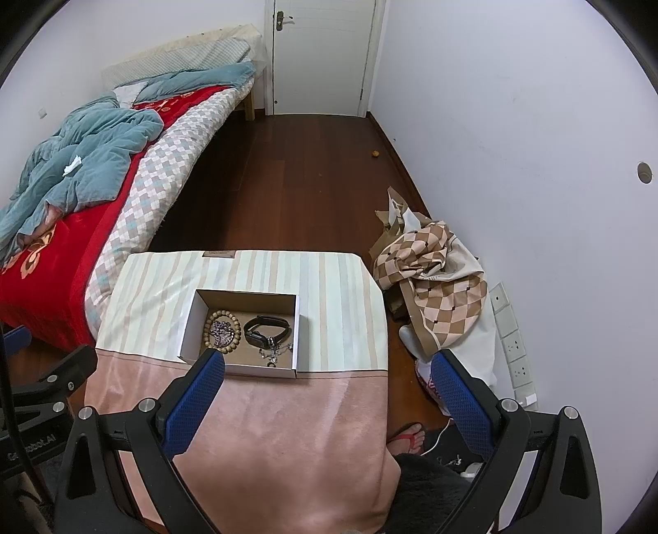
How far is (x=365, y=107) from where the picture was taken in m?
1.904

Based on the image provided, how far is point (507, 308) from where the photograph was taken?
653 millimetres

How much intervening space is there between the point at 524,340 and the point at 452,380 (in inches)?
28.93

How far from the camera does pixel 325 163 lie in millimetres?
1471

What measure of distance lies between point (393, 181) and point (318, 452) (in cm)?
147.2

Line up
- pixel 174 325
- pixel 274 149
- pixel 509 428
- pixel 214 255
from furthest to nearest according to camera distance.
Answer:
1. pixel 274 149
2. pixel 214 255
3. pixel 174 325
4. pixel 509 428

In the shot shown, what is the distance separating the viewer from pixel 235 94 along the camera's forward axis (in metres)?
1.135

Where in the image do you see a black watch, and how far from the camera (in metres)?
[263, 328], 0.418 metres

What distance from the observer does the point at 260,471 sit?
29.0 centimetres

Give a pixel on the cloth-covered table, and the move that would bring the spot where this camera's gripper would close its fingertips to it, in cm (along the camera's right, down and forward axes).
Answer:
(337, 295), offset (1.8, -0.6, 33.5)

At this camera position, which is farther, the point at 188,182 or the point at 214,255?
the point at 188,182

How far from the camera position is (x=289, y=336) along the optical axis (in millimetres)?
415

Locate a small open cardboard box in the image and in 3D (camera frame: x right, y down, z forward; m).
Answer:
[193,316], at (-0.214, 0.060, 0.363)

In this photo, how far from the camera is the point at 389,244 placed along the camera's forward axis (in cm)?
87.4

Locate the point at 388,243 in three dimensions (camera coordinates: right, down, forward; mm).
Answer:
(215, -127, 878)

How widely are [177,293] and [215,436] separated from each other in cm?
27.8

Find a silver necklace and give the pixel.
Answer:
[274,352]

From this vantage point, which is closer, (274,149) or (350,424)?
(350,424)

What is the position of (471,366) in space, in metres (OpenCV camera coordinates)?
(0.434, 0.262, 0.646)

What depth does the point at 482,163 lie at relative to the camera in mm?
714

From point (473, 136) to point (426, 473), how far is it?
41.14 inches
